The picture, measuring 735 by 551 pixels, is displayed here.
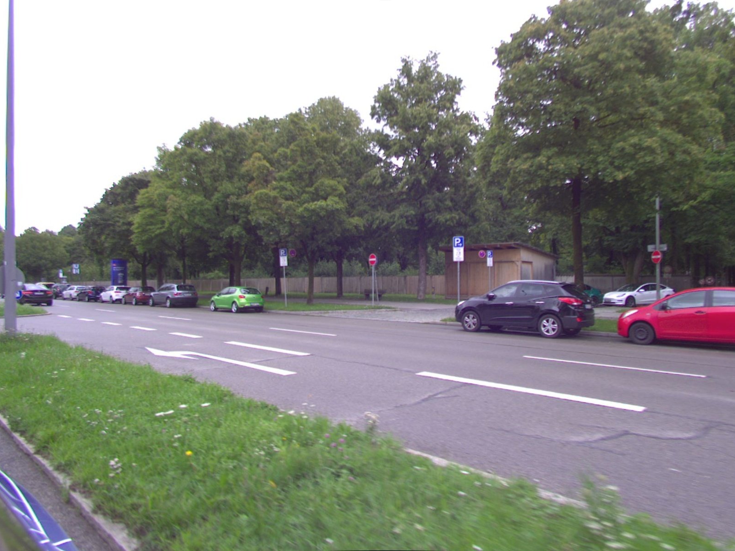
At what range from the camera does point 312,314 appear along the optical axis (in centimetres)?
2435

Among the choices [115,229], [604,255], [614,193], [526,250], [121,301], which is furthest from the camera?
[604,255]

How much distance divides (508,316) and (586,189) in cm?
513

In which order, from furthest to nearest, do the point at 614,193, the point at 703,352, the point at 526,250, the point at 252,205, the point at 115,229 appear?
the point at 115,229, the point at 526,250, the point at 252,205, the point at 614,193, the point at 703,352

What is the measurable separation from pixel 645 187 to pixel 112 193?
42.5 meters

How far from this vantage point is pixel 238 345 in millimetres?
10885

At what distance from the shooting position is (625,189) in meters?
15.5

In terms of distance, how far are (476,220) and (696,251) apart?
3906 cm

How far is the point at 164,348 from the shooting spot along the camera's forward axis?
10338 millimetres

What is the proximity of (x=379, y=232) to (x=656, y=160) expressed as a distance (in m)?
22.0

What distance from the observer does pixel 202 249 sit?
3902 centimetres

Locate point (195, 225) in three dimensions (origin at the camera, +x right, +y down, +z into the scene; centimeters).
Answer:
(-1089, -312, 2969)

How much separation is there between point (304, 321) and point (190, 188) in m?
17.2

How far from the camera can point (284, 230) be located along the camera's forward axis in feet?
80.3

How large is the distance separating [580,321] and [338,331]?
24.0ft

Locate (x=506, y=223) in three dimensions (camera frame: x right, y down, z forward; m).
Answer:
(11.40, -4.17, 37.14)

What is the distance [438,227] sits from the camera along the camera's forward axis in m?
27.3

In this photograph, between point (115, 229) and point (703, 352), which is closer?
point (703, 352)

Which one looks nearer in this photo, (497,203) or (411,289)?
(497,203)

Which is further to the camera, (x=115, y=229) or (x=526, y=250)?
(x=115, y=229)

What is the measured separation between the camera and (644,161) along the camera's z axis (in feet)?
39.7

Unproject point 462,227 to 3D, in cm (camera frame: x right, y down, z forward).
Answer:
(598, -291, 2856)

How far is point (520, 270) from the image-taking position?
3021 cm
